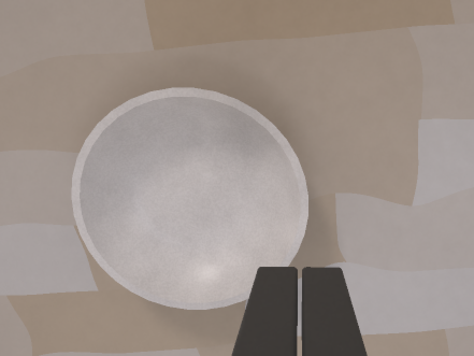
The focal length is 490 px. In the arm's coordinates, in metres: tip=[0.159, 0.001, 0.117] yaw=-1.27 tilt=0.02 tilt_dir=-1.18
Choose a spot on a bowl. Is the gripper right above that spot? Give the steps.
Bowl: at (188, 197)
Where the gripper would land: (296, 172)
Offset right in the image ≈ -0.042 m
Offset up in the image ≈ -0.015 m
Image right, in the arm's axes = (cos(yaw), sin(yaw)) = (cos(-1.27), sin(-1.27)) = (0.296, -0.955)
Image up, in the arm's axes = (-sin(yaw), cos(yaw)) = (0.955, 0.296)
Move = offset right × image right + offset up × image up = -0.042 × (0.296, -0.955) + (-0.015) × (0.955, 0.296) = (-0.027, 0.036) m
Target = tip + move = (0.159, 0.001) + (-0.027, 0.036) = (0.132, 0.037) m
Length of the move = √((-0.027)² + 0.036²) = 0.045 m
Lined up (within 0.02 m)? 0.045 ≥ 0.02, so no
